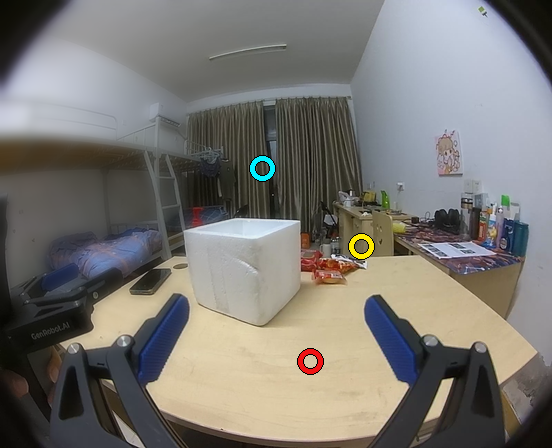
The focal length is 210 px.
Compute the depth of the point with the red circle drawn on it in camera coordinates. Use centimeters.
About 25.2 centimetres.
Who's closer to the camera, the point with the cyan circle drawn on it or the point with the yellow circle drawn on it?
The point with the yellow circle drawn on it.
